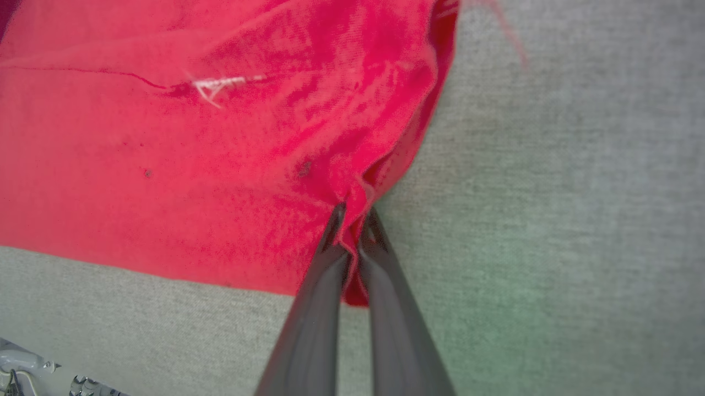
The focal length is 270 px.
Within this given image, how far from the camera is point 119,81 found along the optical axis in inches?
4.48

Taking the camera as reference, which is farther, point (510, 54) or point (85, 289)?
point (85, 289)

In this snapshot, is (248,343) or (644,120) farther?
(248,343)

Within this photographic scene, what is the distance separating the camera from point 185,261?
0.118m

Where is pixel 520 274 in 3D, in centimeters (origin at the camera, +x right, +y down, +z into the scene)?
(5.5, 2.6, 8.6)

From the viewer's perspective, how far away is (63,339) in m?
0.154

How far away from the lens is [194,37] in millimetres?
103

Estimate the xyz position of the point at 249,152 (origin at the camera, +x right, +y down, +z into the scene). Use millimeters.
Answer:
(-40, -17, 104)

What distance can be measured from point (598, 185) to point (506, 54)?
48mm

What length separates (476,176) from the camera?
86 mm

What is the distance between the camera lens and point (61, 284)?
146mm

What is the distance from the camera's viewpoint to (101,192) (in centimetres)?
12.3

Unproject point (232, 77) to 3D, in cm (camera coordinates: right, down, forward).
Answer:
(-4.6, -4.5, 10.3)

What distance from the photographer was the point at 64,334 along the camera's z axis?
15.3cm

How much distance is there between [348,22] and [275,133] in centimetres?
4.7

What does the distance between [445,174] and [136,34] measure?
0.457 feet

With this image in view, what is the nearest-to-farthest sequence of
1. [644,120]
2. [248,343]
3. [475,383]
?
[644,120] < [475,383] < [248,343]

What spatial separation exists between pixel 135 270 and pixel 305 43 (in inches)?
5.17

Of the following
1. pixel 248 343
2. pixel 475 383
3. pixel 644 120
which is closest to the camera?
pixel 644 120

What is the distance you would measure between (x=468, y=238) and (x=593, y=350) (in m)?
0.055

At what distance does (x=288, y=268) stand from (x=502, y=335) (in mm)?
80

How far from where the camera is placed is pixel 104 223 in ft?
0.410
